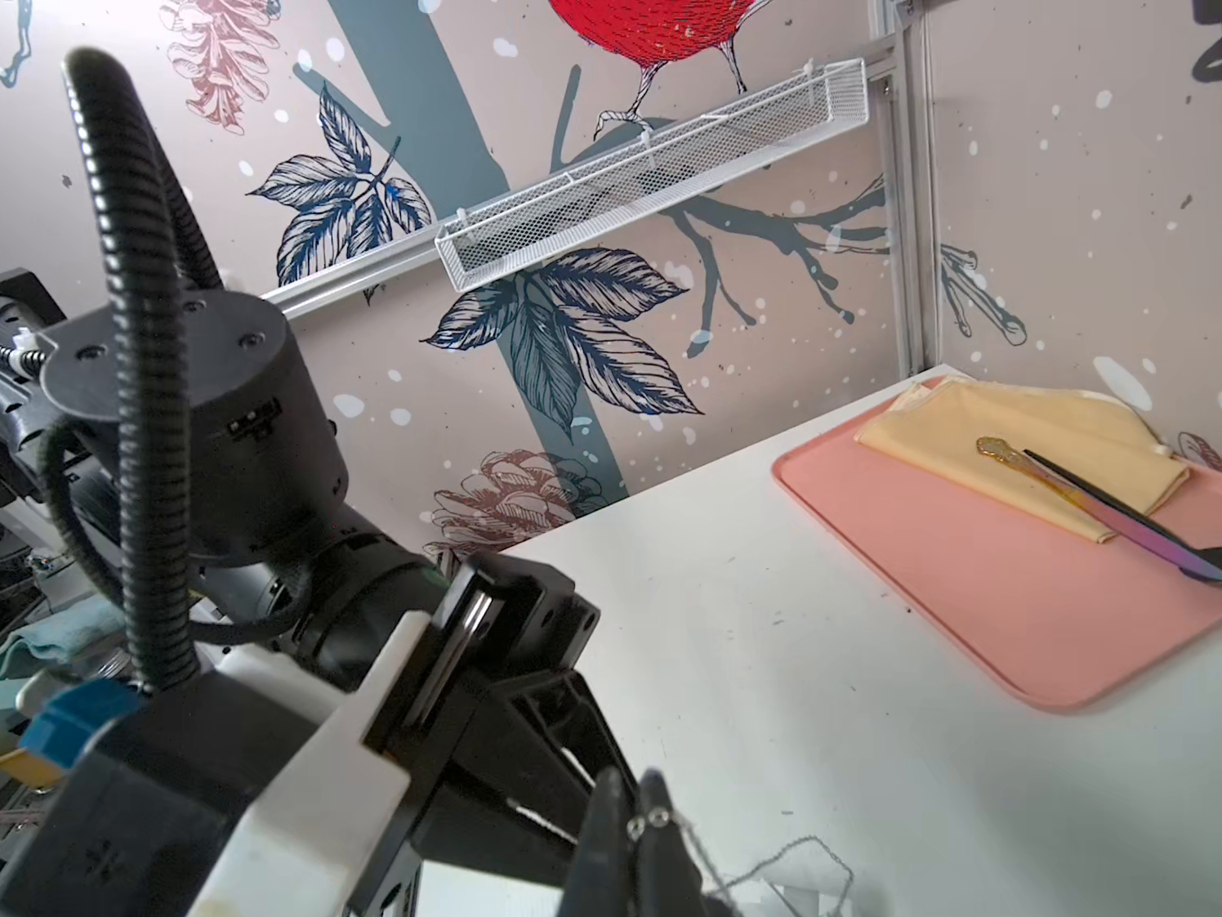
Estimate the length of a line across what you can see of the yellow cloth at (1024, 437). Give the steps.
Real size ≈ 27.4 cm
Opposite edges: (910, 389), (1167, 497)
Apparent size = √((1167 − 910)² + (497 − 389)²) = 279 px
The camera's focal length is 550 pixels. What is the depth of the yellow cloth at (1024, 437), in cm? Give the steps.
Depth = focal length × real size / apparent size = 550 × 27.4 / 279 = 54.0 cm
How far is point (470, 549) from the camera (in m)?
0.813
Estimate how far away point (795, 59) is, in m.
0.611
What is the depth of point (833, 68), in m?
0.558
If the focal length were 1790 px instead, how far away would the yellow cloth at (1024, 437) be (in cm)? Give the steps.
Depth = focal length × real size / apparent size = 1790 × 27.4 / 279 = 175.8 cm
